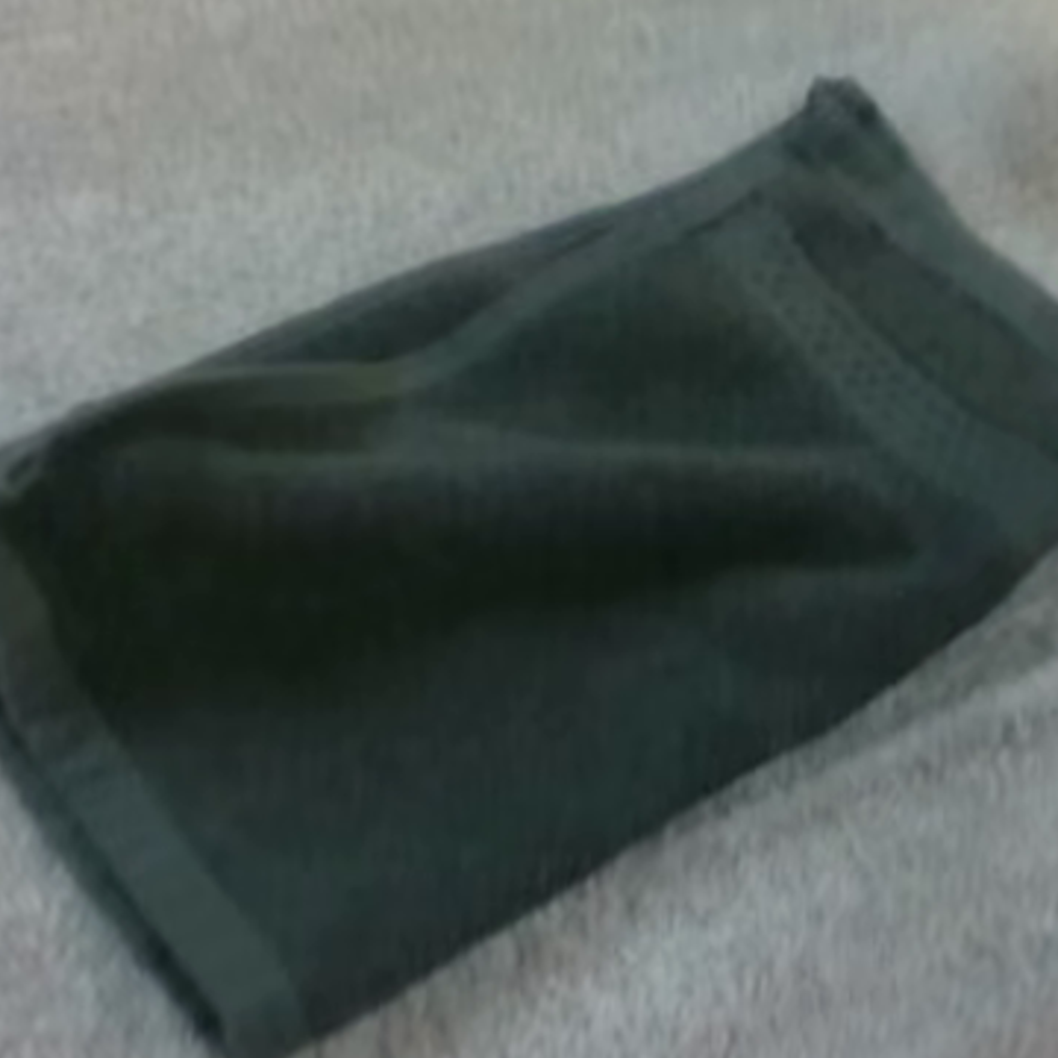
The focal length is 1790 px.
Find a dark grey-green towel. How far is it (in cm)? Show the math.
Location: (360, 624)
Edge pixels: (411, 273), (721, 783)
Span in the image = √((721 - 411)² + (783 - 273)²) = 597 px
Actual span ≈ 12.7 cm
Depth = focal length × actual span / span in the image = 1790 × 12.7 / 597 = 38.1 cm
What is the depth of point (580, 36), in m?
0.423
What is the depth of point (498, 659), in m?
0.355
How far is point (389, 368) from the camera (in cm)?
37.0
